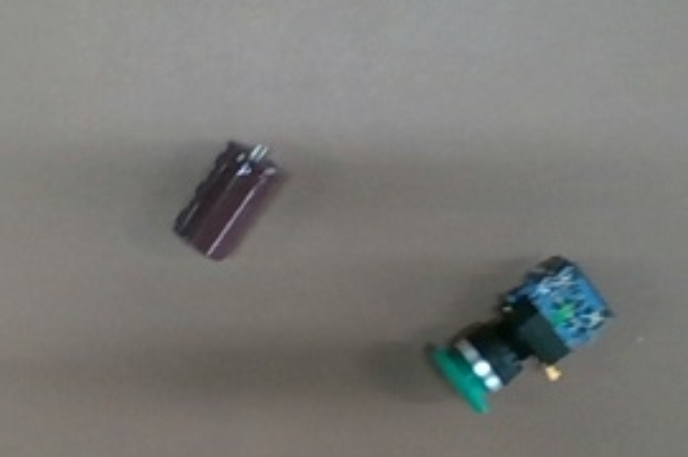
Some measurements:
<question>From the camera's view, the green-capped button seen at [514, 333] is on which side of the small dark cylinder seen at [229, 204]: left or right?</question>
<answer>right</answer>
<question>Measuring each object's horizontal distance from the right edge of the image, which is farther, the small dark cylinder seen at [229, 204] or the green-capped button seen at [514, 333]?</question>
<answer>the small dark cylinder</answer>
